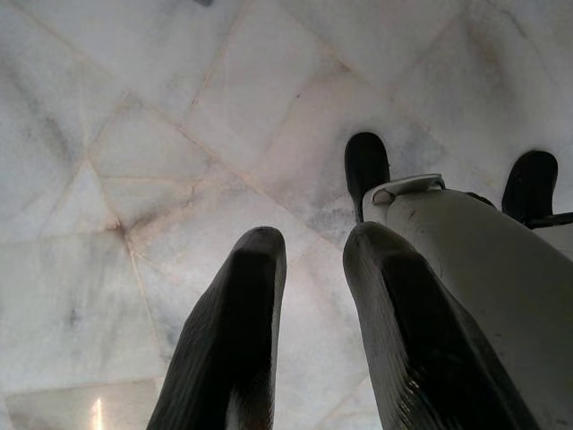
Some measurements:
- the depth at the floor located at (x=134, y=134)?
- roughly 65.1 cm
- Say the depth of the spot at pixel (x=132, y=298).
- roughly 72.1 cm
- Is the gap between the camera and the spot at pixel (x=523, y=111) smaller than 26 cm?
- no
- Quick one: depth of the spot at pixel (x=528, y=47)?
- roughly 58.2 cm
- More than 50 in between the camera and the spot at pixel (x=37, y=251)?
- no
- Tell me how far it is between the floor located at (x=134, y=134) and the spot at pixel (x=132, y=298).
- roughly 32.0 cm
